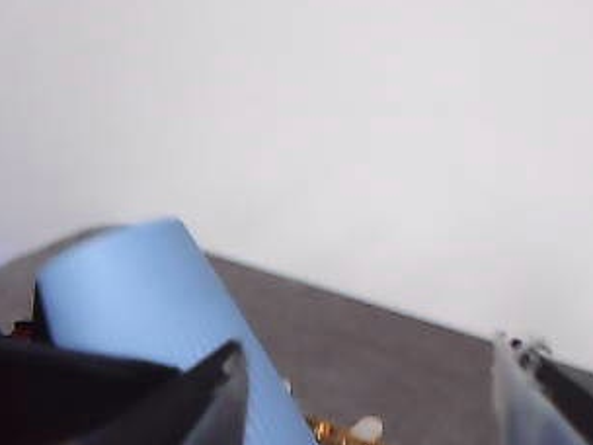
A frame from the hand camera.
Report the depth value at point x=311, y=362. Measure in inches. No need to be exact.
38 inches from the camera.

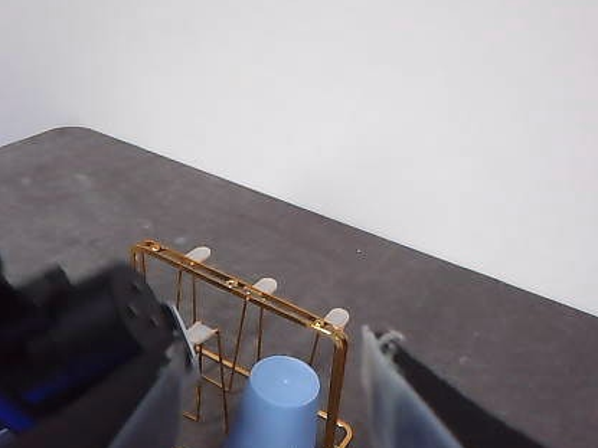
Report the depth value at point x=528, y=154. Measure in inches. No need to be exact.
32 inches from the camera.

